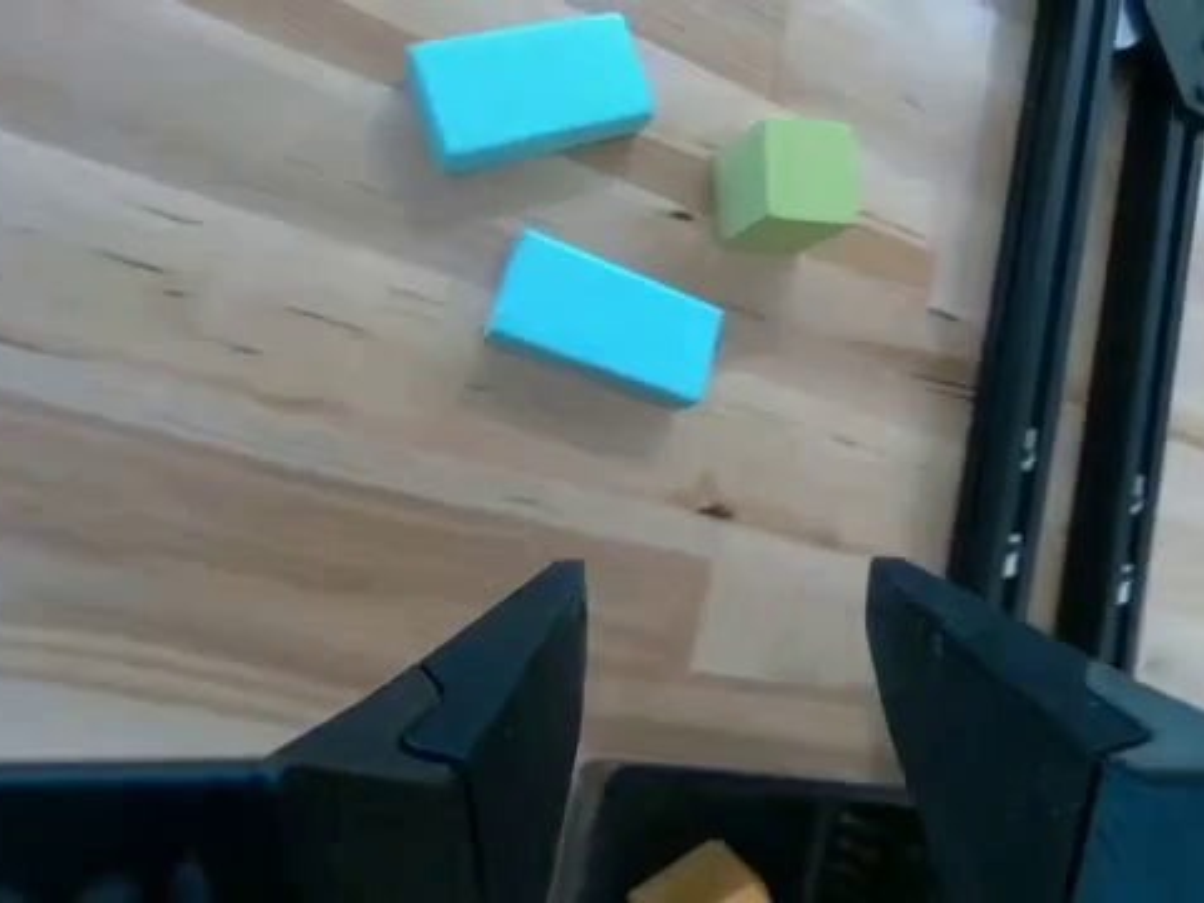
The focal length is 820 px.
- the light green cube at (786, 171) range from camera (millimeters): 229
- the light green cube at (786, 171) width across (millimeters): 42
